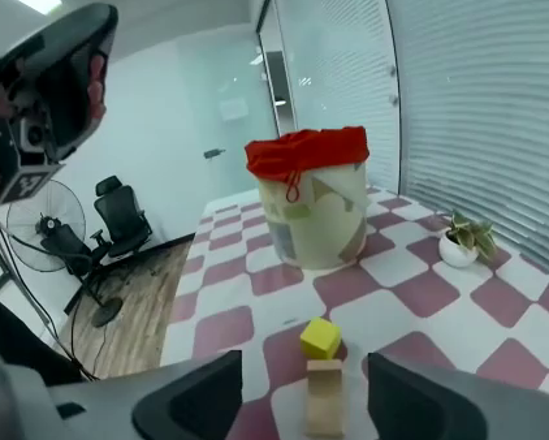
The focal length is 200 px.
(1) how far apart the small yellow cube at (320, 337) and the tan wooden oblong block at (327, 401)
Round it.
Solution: ~6 cm
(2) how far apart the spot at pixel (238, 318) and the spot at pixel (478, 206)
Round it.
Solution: ~59 cm
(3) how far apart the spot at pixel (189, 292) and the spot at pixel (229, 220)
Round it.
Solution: ~30 cm
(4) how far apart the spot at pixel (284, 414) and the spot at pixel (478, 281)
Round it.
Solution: ~30 cm
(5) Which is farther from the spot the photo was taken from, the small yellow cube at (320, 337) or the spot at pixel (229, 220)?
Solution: The spot at pixel (229, 220)
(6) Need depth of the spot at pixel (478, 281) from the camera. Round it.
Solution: ~18 cm
